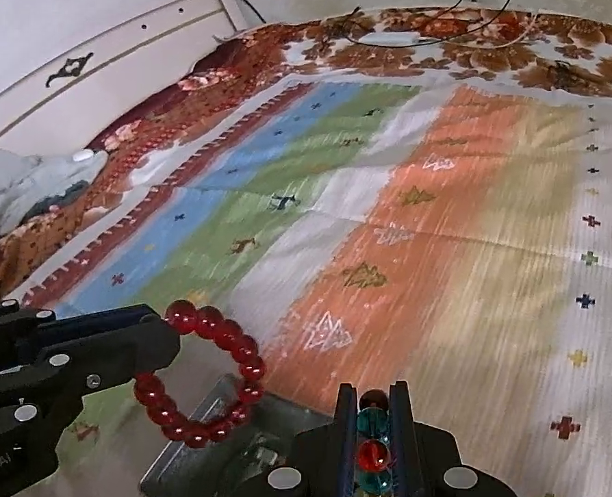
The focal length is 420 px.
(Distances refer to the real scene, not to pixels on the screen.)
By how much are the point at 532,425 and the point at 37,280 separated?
588 mm

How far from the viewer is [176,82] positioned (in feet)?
3.357

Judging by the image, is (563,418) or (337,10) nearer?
(563,418)

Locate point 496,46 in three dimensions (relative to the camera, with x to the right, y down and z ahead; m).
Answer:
(0.391, -0.458, 0.778)

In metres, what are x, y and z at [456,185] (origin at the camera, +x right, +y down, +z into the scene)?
(0.166, -0.073, 0.447)

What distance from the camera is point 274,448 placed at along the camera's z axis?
0.253 meters

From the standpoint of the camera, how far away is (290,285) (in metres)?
0.380

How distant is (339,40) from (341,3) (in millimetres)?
204

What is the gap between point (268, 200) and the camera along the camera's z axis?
0.503m

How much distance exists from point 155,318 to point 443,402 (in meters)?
0.198

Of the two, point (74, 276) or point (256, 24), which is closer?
point (74, 276)

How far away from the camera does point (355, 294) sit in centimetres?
35.5

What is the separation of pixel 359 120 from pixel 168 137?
0.375 metres

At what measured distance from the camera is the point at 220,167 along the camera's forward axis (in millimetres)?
612

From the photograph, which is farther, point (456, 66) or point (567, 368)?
point (456, 66)

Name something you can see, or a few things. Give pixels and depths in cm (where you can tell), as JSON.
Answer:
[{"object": "multicoloured bead bracelet", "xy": [373, 466]}, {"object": "white headboard", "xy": [59, 77], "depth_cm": 84.8}]

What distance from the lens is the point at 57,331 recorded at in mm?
132

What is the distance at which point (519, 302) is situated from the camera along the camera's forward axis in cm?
30.4
